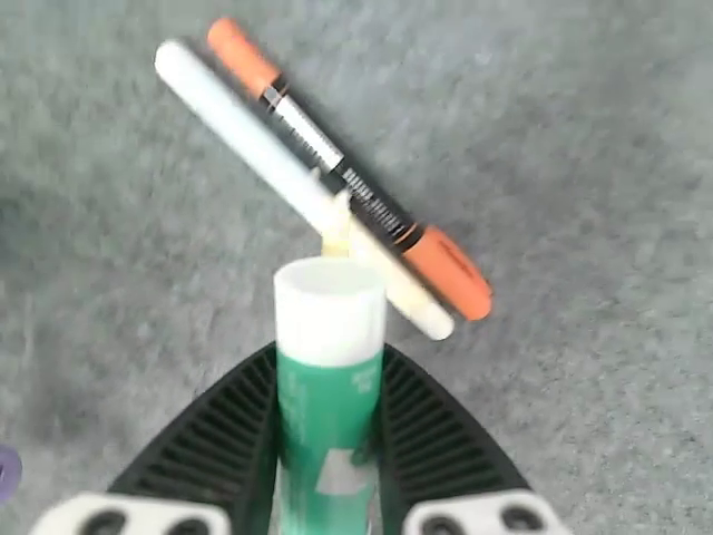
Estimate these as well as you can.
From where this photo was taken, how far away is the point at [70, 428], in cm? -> 19.0 centimeters
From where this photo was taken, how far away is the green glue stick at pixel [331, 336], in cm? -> 9.4 centimeters
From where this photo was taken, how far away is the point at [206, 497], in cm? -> 7.8 centimeters
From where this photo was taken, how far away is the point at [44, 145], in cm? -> 16.9 centimeters
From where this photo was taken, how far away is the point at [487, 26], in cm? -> 17.5 centimeters
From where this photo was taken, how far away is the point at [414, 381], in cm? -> 11.2 centimeters
